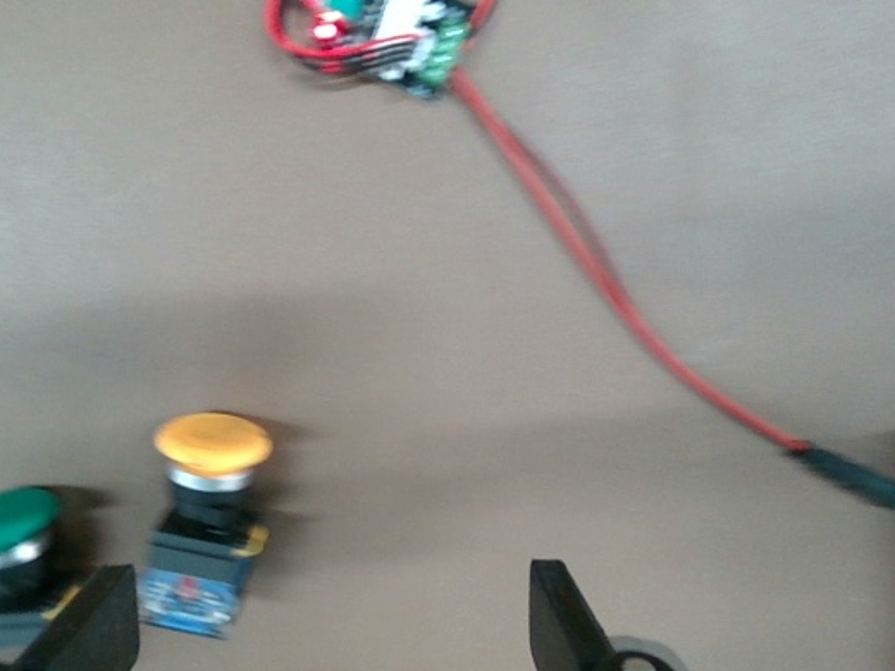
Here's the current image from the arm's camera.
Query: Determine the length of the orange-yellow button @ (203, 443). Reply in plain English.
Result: It's 4.2 centimeters long.
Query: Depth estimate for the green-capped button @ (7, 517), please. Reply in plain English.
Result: 25.1 centimeters or so.
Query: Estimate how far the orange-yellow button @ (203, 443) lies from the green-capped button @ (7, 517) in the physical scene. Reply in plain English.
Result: It's about 8.5 centimeters.
